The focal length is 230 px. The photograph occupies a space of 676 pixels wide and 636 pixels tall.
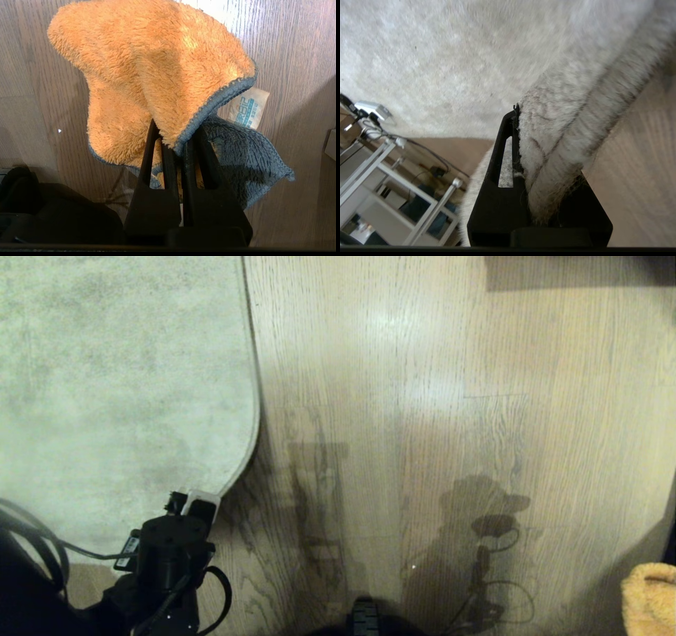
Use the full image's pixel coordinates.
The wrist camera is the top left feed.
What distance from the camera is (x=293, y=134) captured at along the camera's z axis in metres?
0.479

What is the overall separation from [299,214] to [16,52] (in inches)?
28.61

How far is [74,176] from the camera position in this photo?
0.519 metres

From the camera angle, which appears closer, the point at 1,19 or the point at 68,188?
the point at 1,19

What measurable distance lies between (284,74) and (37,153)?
0.542 m

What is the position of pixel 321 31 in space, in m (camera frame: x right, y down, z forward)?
(0.264, -0.164, 0.399)

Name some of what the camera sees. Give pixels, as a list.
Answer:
- orange cloth (148, 70)

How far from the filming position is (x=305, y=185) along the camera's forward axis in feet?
1.749

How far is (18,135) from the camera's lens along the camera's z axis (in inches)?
18.79

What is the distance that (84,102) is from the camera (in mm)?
448

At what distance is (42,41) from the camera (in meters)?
0.399

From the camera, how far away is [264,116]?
0.460m

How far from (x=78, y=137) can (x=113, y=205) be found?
199 millimetres

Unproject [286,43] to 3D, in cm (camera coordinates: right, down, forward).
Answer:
(20.8, -14.5, 40.6)

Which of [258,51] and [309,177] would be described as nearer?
[258,51]

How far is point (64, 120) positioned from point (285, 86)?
44.6 centimetres

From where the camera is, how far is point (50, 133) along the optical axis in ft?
1.561
